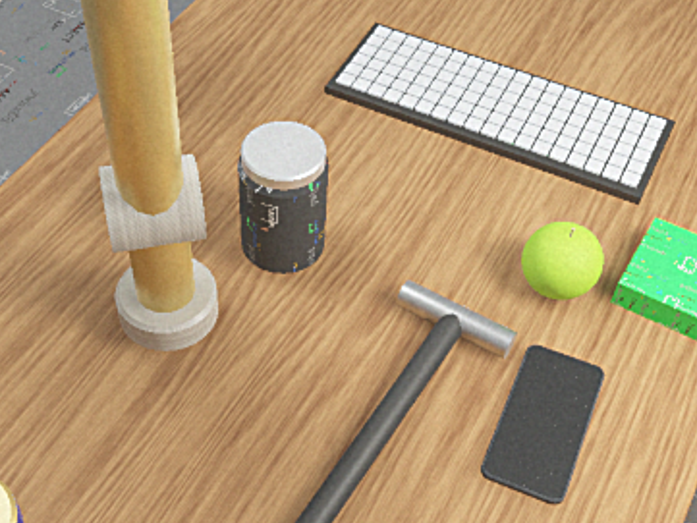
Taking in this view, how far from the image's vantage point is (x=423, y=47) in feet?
3.81

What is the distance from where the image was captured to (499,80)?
1130 mm

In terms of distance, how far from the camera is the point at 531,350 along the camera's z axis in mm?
902

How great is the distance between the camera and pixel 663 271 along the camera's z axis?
0.94 metres

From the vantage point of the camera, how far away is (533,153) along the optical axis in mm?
1061

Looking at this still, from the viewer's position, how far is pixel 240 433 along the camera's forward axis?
2.747ft

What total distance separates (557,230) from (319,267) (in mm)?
223

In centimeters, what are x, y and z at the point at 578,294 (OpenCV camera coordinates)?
(20.9, 3.1, 92.4)

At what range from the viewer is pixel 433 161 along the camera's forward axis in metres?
1.07

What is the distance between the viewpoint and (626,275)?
36.87 inches

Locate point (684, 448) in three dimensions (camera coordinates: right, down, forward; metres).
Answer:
(0.284, 0.160, 0.854)

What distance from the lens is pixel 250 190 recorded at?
87.7 cm

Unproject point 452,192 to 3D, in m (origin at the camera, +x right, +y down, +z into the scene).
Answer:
(0.106, -0.070, 1.038)
